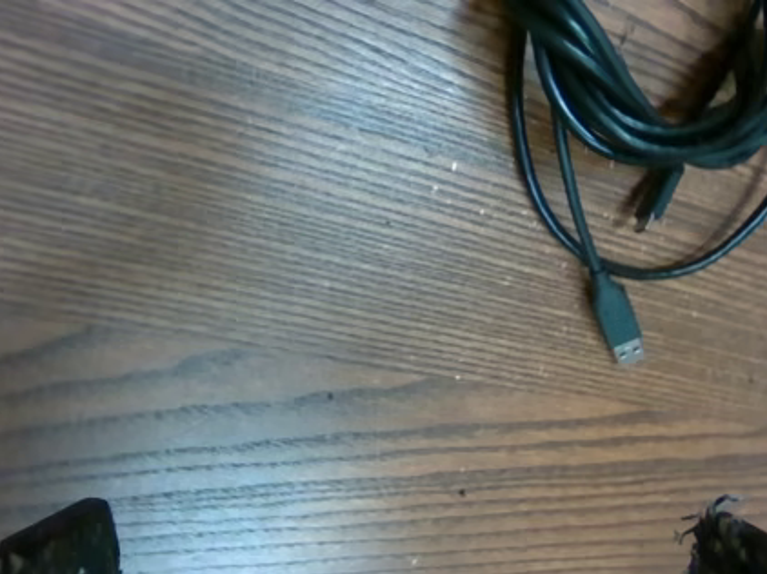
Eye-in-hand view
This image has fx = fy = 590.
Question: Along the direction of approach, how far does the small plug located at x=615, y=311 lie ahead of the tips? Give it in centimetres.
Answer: 14.4 cm

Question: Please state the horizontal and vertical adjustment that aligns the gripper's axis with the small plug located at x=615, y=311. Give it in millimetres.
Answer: 81 mm right / 25 mm down

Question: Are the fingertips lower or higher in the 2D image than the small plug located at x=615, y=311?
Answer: lower

